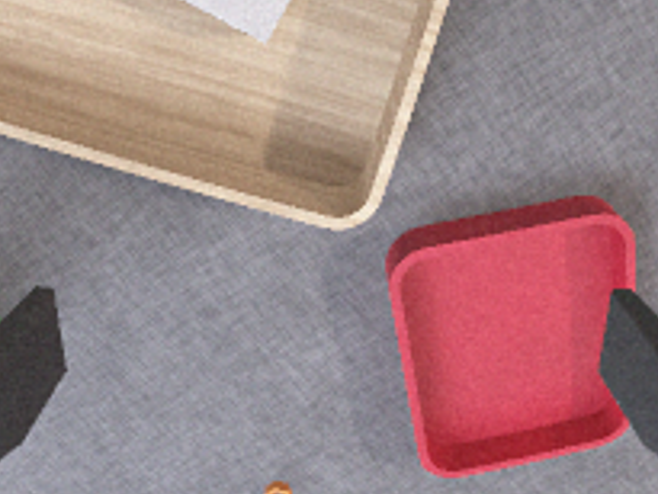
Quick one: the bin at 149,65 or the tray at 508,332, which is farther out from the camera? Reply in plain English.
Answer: The more distant is the tray.
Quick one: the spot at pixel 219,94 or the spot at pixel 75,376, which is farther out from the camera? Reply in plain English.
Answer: The more distant is the spot at pixel 75,376.
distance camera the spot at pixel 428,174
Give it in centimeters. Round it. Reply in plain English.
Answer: Close to 47 centimetres.
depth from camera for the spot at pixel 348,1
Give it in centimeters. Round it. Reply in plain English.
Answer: Somewhere near 42 centimetres.
